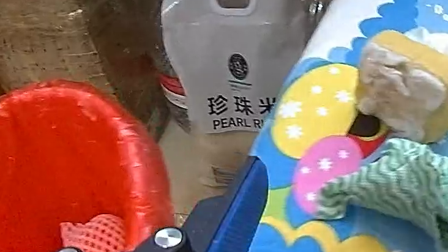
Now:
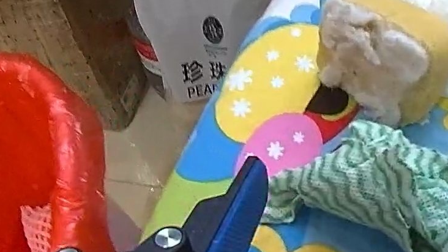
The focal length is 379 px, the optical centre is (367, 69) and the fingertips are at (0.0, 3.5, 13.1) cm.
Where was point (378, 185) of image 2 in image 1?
[412, 182]
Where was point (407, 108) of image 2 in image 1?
[429, 130]
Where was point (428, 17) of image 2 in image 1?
[445, 59]
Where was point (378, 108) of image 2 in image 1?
[406, 130]
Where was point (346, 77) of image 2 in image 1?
[380, 107]
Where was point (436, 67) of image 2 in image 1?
out of view
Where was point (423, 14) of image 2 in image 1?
[440, 57]
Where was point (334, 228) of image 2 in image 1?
[375, 221]
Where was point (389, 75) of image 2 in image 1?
[415, 104]
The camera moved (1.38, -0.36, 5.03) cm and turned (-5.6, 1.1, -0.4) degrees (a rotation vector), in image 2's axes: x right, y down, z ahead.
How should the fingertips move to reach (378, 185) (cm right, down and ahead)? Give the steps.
In image 1: (412, 182)
Lens distortion: small
With the camera's turn undone = (412, 182) rotated by (5.6, -1.1, 0.4) degrees = (403, 143)
Shift in y = 143 - 185 = -42 px
Pixels from centre = 143 - 69 = 74 px
Depth = (focal length * move down - pixels from centre * move ahead) / shift = (379 * (-0.36) - 74 * 5.03) / (-42) = (-136.44 - 372.22) / (-42) = -508.66 / (-42) = 12.1 cm
Right of the camera = (x - centre x) * depth / focal length = (378 - 367) * 12.1 / 379 = 0.4 cm
Down from the camera = (y - centre y) * depth / focal length = (185 - 69) * 12.1 / 379 = 3.7 cm
From the fingertips = (right, down, depth) - fingertips = (0.4, 3.7, 12.1) - (0.0, 3.5, 13.1) = (0.4, 0.2, -1.0) cm
If I closed now, would that point be between the fingertips? yes
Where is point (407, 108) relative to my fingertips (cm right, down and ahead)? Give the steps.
In image 1: (429, 130)
Lens distortion: too large to triangulate
Depth ~ 17.5 cm
Right of the camera = (x - centre x) * depth / focal length = (407 - 367) * 17.5 / 379 = 1.8 cm
Down from the camera = (y - centre y) * depth / focal length = (108 - 69) * 17.5 / 379 = 1.8 cm
From the fingertips = (right, down, depth) - fingertips = (1.8, 1.8, 17.5) - (0.0, 3.5, 13.1) = (1.8, -1.7, 4.4) cm
If I closed now, would that point be between the fingertips? no
